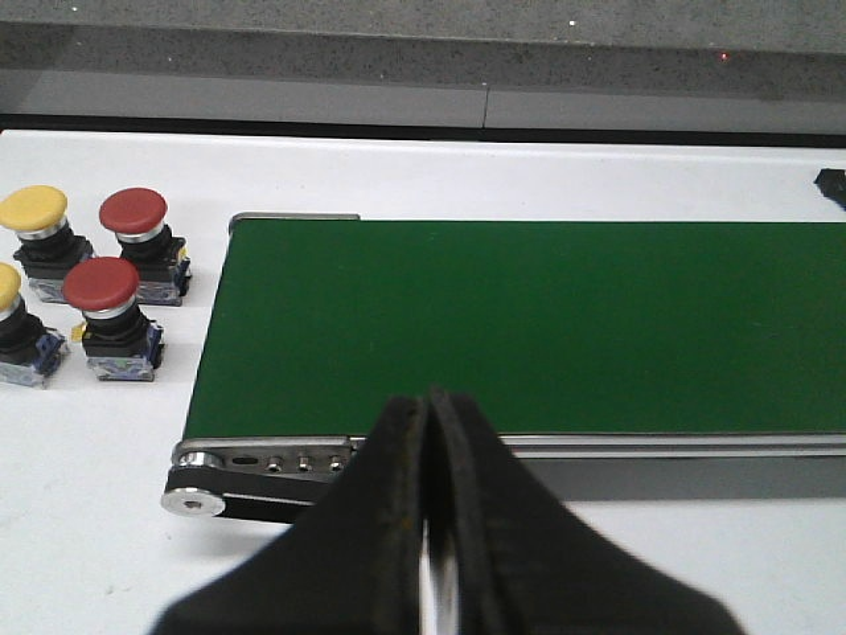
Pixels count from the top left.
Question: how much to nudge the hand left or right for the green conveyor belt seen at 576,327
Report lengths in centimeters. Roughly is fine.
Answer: 9 centimeters to the right.

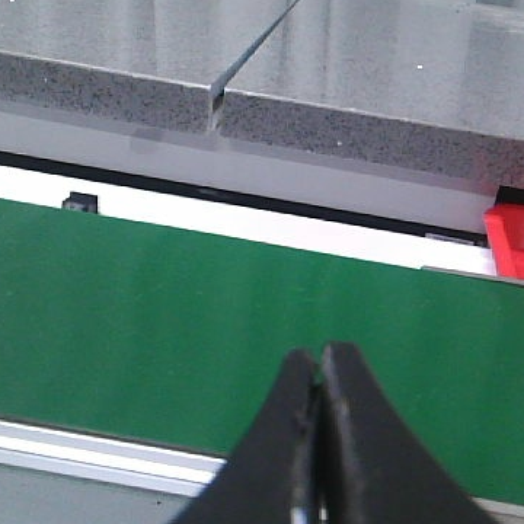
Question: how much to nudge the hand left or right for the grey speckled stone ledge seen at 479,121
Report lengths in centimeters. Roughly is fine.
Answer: 12 centimeters to the right.

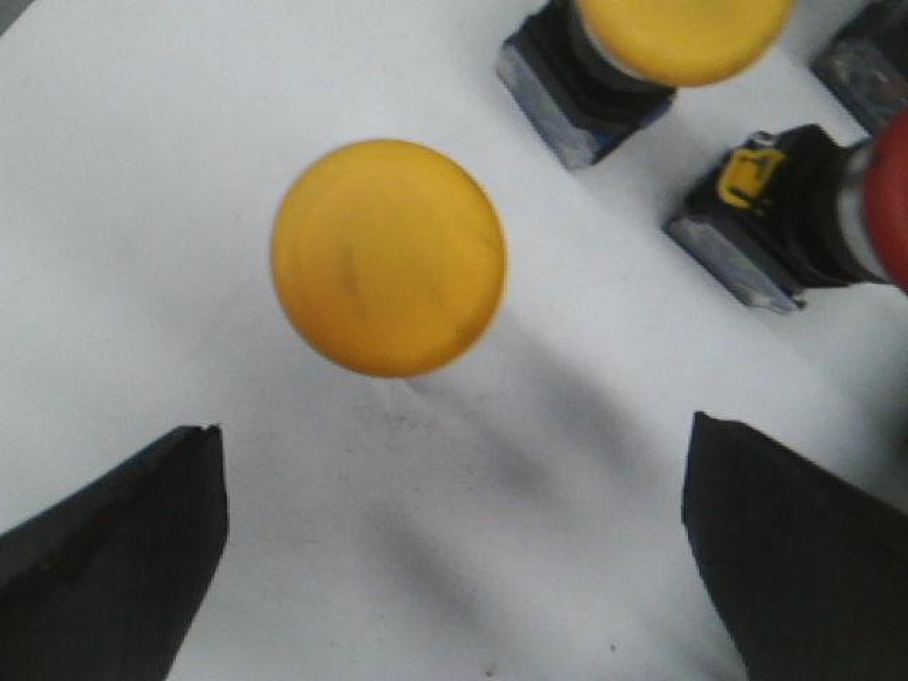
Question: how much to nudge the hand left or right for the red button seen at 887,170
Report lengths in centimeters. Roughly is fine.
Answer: 7 centimeters to the right.

